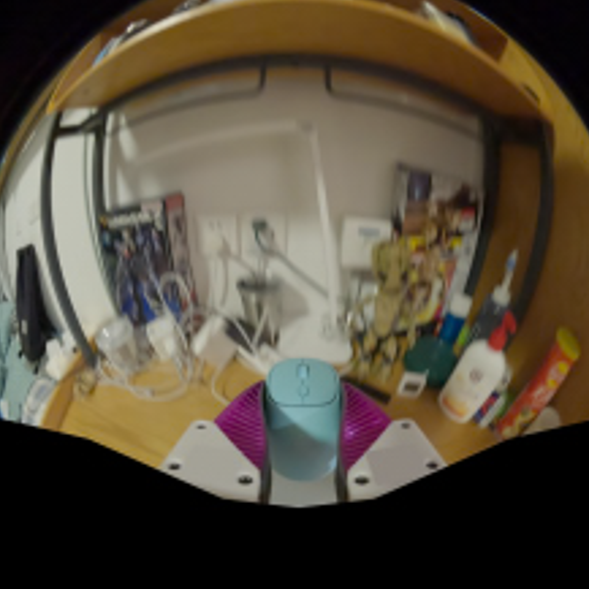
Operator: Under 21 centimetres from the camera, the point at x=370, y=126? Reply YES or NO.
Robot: NO
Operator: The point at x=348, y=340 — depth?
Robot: 46.5 centimetres
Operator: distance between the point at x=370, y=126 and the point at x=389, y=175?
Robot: 10.4 centimetres
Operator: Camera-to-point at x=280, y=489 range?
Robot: 22.6 centimetres
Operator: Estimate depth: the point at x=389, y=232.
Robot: 39.7 centimetres
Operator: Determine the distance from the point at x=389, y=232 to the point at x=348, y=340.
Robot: 22.6 centimetres
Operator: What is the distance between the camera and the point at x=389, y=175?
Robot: 38.9 centimetres
